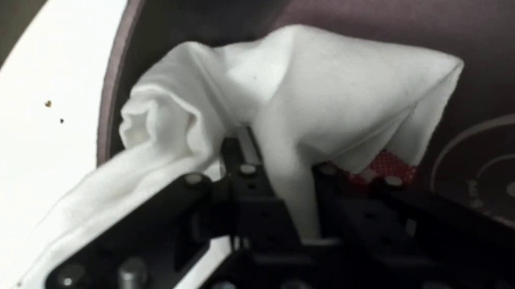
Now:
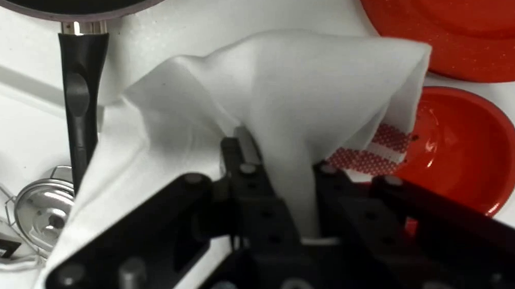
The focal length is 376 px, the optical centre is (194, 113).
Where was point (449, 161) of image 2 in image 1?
out of view
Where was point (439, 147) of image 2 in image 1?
out of view
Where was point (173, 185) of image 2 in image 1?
on the gripper
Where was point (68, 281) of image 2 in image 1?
on the gripper
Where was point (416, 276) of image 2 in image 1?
on the gripper
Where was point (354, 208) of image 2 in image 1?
on the gripper
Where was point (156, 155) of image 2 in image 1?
moved
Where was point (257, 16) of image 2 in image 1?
out of view
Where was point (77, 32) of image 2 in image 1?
out of view
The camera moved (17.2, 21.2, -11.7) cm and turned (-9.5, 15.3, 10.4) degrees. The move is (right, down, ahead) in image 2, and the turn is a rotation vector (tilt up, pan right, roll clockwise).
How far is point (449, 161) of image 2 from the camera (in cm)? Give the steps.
In image 1: out of view, so can't triangulate
Depth ≈ 35.5 cm
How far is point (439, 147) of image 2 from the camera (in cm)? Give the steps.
In image 1: out of view, so can't triangulate
Depth ≈ 35.4 cm
